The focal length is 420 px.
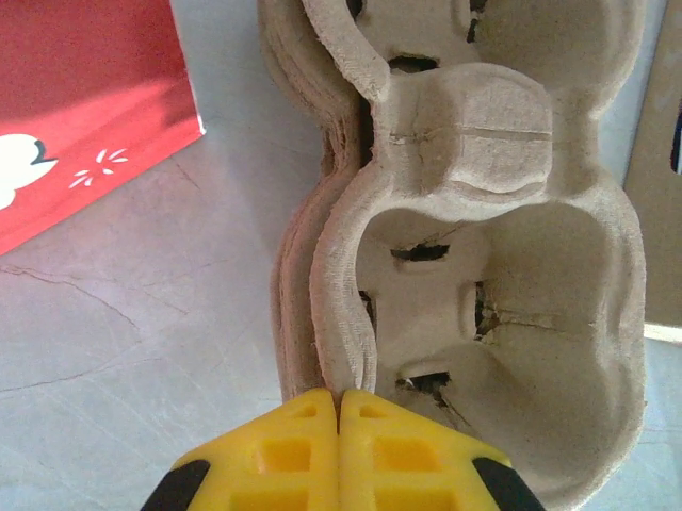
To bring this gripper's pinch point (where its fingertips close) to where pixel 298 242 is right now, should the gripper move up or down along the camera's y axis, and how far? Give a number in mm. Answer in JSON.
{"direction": "up", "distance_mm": 39}

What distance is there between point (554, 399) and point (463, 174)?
80mm

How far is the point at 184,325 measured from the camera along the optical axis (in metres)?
0.15

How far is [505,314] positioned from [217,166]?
116 millimetres

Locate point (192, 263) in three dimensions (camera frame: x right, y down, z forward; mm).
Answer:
(-52, 2, 153)

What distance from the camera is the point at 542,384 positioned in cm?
13.2

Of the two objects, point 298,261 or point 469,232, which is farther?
point 469,232

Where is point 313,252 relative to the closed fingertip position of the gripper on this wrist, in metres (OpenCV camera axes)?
(-0.006, -0.036, 0.004)

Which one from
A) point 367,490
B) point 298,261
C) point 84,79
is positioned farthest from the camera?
point 298,261

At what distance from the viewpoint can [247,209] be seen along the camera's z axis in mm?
158

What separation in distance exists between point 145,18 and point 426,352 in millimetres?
125

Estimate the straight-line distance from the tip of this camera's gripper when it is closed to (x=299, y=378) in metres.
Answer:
0.01

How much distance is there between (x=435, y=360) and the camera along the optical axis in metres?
0.15

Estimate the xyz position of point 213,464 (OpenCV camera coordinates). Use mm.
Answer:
(-18, 31, 62)

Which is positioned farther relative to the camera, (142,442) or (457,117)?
(142,442)

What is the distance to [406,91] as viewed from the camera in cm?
10.3

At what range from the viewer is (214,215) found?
0.15 metres

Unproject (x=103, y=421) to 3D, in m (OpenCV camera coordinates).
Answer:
(-0.081, 0.058, 0.145)

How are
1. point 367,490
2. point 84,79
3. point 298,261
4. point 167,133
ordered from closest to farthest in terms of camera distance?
point 367,490
point 84,79
point 298,261
point 167,133

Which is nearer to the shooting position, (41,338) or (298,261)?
(298,261)

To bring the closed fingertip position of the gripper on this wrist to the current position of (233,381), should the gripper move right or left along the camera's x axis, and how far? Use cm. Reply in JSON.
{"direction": "left", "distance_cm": 3.9}

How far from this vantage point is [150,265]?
0.489 feet

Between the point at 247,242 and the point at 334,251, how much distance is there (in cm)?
7.3

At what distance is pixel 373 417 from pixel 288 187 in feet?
0.34

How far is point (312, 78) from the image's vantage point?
10.7cm

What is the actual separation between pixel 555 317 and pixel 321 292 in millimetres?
83

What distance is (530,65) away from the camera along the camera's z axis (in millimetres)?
134
